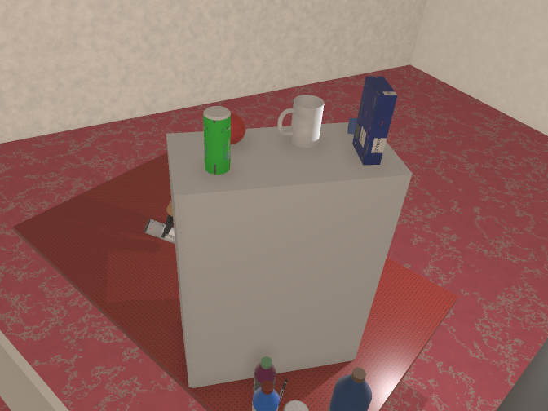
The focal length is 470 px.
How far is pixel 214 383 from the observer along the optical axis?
1.337 m

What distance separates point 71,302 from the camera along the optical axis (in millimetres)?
2394

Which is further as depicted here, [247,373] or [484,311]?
[484,311]

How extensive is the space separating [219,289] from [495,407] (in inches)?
65.87

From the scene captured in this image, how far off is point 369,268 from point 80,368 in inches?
61.82

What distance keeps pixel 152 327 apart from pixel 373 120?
963 mm

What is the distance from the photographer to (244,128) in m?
1.033

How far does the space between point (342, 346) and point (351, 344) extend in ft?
0.091

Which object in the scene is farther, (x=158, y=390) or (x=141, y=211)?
(x=158, y=390)

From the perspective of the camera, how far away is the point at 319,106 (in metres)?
1.058

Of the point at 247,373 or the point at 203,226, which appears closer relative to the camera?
the point at 203,226

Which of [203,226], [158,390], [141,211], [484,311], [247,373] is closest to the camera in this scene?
[203,226]

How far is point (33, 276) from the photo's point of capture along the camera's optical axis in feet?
8.226

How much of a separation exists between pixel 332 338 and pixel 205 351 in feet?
1.195

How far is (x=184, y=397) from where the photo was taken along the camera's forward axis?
80.24 inches

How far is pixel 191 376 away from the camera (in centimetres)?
129.4

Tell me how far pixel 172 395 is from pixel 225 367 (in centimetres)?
89.2

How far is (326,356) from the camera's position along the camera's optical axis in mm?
1389

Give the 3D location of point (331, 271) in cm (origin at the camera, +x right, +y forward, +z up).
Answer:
(14.0, 114.9, -16.1)

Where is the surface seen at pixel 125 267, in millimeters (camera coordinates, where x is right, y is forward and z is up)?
(-537, 1669, -222)

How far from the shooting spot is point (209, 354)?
4.079 ft

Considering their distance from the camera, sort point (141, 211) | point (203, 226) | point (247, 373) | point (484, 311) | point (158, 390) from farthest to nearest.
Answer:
point (484, 311), point (158, 390), point (141, 211), point (247, 373), point (203, 226)

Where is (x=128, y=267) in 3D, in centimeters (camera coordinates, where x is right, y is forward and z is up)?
(-52.5, 167.0, -22.2)
